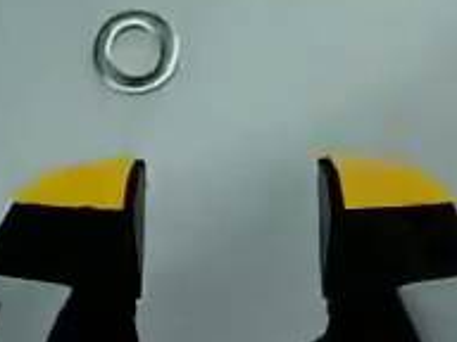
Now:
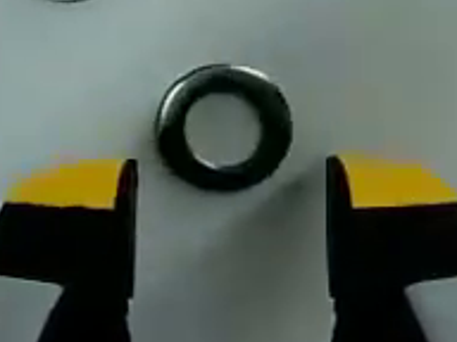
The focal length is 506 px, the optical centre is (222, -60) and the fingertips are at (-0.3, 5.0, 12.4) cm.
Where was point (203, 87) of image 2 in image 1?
[128, 24]
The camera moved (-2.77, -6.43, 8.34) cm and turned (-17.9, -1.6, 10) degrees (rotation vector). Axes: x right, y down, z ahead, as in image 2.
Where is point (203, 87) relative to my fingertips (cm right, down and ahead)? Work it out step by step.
Match in image 1: (128, 24)
Lens distortion: small
Corrected for the turn = (128, 24) rotated by (17.9, 1.6, -10) degrees = (145, -121)
Parallax in y = -121 − 87 = -208 px
Pixels from centre = -121 − (-60) = -61 px
Depth = (focal length × move down − pixels from centre × move ahead) / parallax = (506 × (-6.43) − (-61) × 8.34) / (-208) = (-3253.58 − (-508.74)) / (-208) = -2744.84 / (-208) = 13.2 cm
Right of the camera ≈ -0.5 cm
Down from the camera ≈ 4.0 cm
Offset = (right, down, depth) − fingertips = (-0.5, 4.0, 13.2) − (-0.3, 5.0, 12.4) = (-0.2, -1.0, 0.8) cm
Between the fingers? maybe
